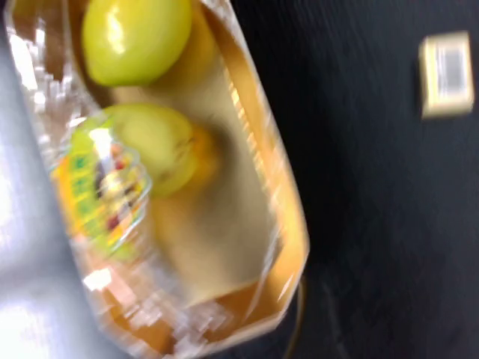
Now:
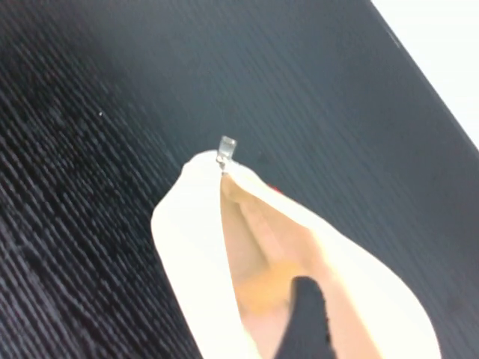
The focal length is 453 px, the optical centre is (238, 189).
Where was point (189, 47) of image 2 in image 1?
out of view
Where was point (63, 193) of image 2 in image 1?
out of view
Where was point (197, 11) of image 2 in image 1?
out of view
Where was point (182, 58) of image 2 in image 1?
out of view
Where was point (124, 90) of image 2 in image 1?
out of view
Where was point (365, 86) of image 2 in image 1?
out of view
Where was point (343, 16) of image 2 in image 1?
out of view
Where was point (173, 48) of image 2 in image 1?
out of view
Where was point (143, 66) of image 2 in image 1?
out of view
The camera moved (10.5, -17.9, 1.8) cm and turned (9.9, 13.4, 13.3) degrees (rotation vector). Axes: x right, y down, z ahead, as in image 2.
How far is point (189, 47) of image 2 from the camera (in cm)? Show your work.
In image 1: out of view, so can't triangulate
Depth by eye ≈ 31.1 cm
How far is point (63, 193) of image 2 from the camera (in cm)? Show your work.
In image 1: out of view, so can't triangulate
Depth by eye ≈ 28.0 cm
